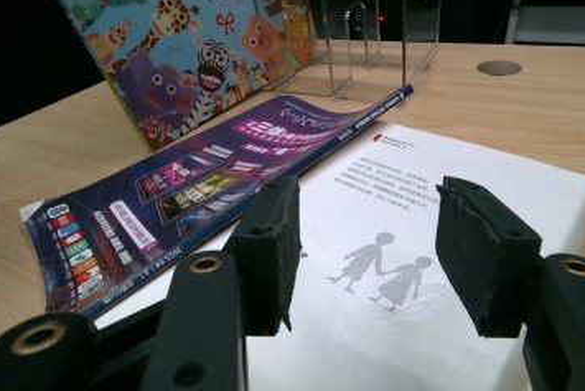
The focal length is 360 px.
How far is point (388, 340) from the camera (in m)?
0.134
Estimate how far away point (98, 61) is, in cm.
29.8
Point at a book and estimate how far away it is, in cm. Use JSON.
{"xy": [114, 230], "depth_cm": 23.3}
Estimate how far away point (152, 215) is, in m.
0.242
